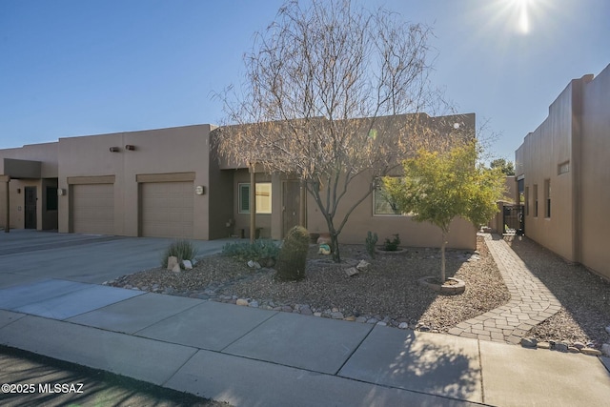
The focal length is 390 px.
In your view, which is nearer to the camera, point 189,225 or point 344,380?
point 344,380

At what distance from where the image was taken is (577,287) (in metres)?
7.29

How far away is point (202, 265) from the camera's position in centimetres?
894

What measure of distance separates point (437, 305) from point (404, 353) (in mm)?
1922

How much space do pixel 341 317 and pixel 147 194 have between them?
1375 cm

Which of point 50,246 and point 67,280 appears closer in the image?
point 67,280

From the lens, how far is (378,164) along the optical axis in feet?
31.0

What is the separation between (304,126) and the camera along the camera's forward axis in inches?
319

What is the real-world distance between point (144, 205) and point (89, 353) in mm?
13434

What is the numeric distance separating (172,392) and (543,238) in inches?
522

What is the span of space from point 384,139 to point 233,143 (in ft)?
11.5

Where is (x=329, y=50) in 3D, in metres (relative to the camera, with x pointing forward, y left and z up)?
(7.56, -0.47, 2.99)

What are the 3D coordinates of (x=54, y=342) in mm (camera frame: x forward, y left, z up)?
(4863, 3131, -1742)

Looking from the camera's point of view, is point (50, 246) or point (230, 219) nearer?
point (50, 246)

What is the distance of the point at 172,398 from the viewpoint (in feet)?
11.6

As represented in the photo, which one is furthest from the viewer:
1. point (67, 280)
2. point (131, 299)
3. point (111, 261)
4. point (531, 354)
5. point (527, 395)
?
point (111, 261)

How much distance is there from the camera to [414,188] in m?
6.98

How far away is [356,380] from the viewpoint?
3.79 meters

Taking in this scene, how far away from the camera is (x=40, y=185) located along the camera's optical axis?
2084 cm

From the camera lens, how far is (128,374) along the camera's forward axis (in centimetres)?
401

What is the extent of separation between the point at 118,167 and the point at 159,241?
4.67 metres

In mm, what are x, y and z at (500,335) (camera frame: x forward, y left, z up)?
(4914, -2477, -1663)

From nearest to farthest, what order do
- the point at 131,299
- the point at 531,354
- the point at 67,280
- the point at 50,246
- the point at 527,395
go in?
the point at 527,395 → the point at 531,354 → the point at 131,299 → the point at 67,280 → the point at 50,246
